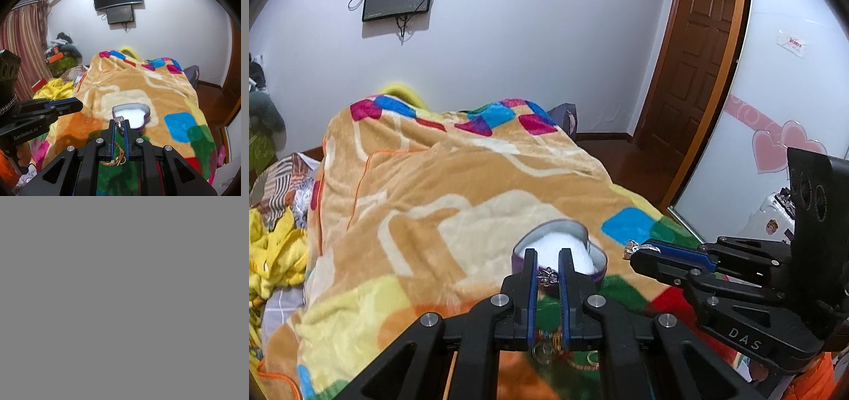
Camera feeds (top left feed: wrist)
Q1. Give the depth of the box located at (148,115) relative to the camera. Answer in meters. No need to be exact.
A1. 0.22m

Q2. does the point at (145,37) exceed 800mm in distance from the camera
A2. yes

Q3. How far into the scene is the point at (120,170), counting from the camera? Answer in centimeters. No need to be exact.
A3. 14cm

